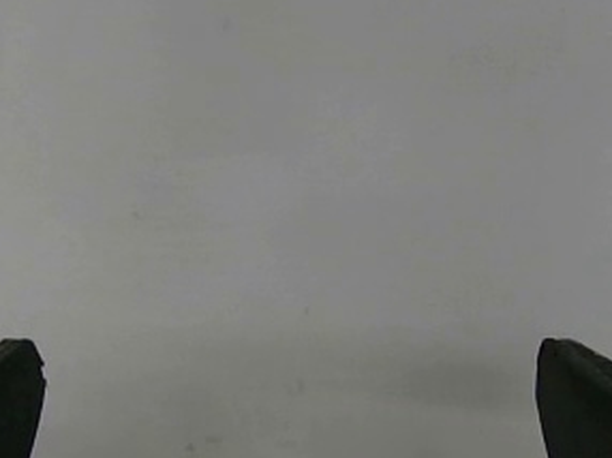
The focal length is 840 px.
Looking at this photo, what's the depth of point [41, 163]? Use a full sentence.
Along the camera's viewing axis, point [41, 163] is 274mm out.
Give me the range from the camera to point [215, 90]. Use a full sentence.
From where the picture was taken, point [215, 90] is about 249mm away.
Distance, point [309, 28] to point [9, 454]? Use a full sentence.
Between point [309, 28] and point [9, 454], the distance is 146mm.
